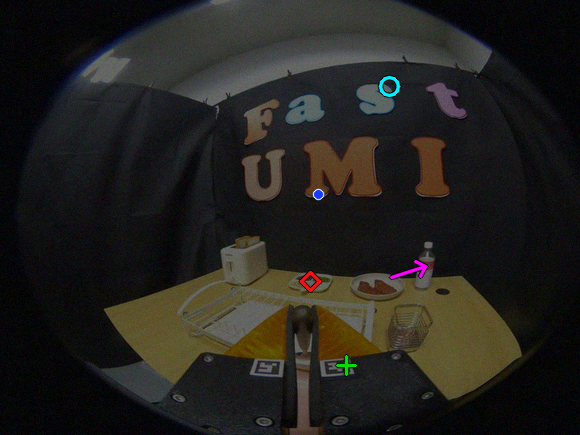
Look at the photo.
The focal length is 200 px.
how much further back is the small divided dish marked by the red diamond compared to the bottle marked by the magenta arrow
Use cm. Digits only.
16.7
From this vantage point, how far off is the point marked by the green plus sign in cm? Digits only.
5.6
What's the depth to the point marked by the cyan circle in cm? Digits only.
67.2
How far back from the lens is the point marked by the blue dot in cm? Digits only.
85.8
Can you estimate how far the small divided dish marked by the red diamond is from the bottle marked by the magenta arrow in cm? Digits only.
40.3
